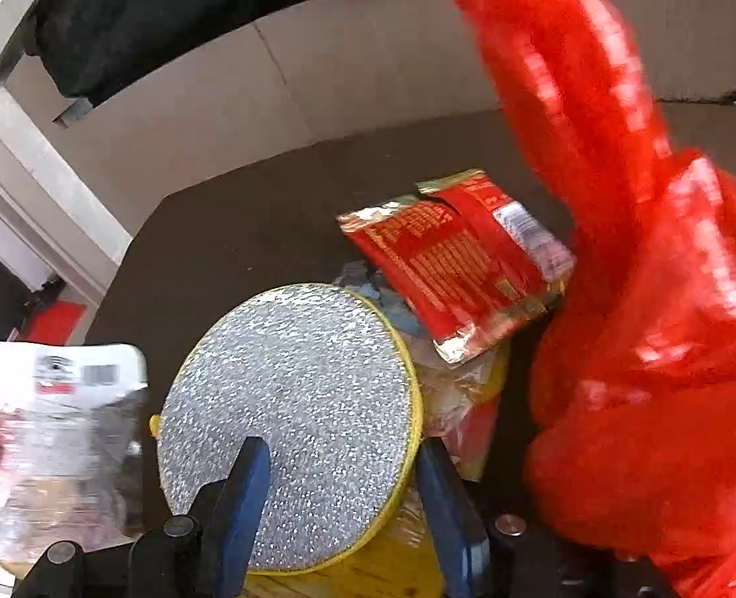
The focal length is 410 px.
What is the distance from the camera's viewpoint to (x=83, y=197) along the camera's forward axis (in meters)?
0.600

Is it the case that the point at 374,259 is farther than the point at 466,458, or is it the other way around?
the point at 374,259

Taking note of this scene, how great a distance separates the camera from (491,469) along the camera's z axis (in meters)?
0.113

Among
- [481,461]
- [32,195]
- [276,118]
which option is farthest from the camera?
[32,195]

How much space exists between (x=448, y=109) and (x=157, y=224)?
0.257 m

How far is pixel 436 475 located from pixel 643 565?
5.5 centimetres

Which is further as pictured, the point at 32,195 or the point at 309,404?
the point at 32,195

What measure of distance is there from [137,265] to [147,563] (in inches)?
10.25

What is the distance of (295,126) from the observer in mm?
389

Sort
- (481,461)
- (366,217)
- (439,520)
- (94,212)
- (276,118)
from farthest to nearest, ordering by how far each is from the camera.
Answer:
(94,212), (276,118), (366,217), (481,461), (439,520)

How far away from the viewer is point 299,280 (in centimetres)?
19.3

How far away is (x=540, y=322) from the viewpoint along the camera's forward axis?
138mm

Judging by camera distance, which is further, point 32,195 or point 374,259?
point 32,195

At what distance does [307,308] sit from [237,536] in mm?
84

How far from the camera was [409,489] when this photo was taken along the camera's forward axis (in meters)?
0.115

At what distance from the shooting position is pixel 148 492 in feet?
0.471

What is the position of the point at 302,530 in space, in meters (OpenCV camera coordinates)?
(-0.018, 0.066, 0.102)

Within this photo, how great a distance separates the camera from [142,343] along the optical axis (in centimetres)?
20.6

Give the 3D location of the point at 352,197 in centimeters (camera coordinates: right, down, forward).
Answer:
(-0.8, -5.6, 22.1)

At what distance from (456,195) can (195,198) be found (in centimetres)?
22.2

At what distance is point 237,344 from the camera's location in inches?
5.79

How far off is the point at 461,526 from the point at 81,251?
0.770 metres

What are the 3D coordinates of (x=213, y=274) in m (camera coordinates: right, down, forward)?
(-0.087, -0.015, 0.221)
